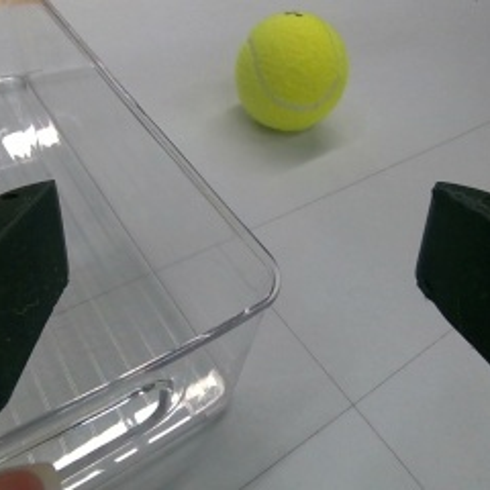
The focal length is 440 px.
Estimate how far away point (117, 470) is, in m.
0.143
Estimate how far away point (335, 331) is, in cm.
18.9
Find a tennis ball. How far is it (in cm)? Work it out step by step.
Pixel: (290, 64)
Edge pixels: (235, 71), (348, 71)
Apparent span = 348 - 235 = 113 px
Actual span ~ 6.3 cm
Distance = focal length * actual span / apparent span = 440 * 6.3 / 113 = 24.5 cm
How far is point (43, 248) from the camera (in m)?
0.090
